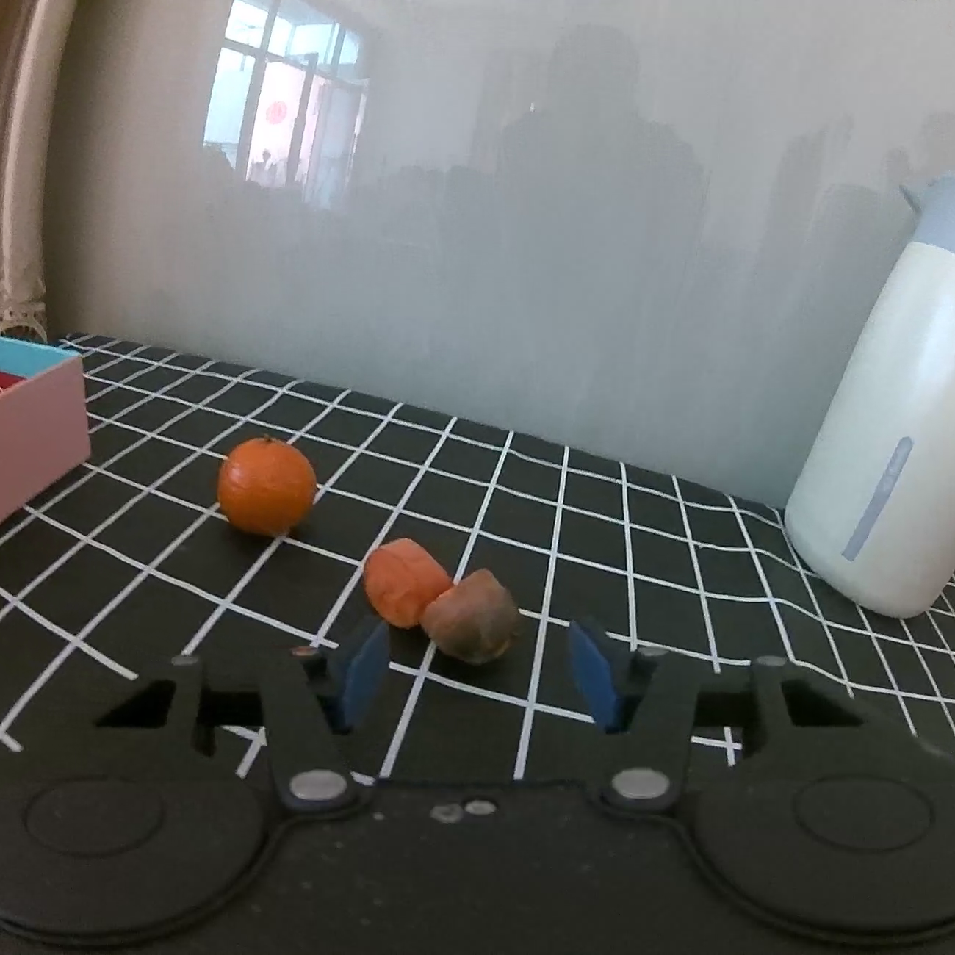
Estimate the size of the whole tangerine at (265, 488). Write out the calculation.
Real size ≈ 3.9 cm
Edges: (255, 534), (277, 439)
Size in the image = sqrt((277 - 255)^2 + (534 - 439)^2) = 98 px
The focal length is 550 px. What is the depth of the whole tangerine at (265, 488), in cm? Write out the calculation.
Distance from the camera = focal length * real size / size in the image = 550 * 3.9 / 98 = 21.9 cm
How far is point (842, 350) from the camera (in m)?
0.309
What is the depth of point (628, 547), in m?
0.270
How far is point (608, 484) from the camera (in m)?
0.326
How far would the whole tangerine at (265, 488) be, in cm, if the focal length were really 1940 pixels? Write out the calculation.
Distance from the camera = focal length * real size / size in the image = 1940 * 3.9 / 98 = 77.2 cm
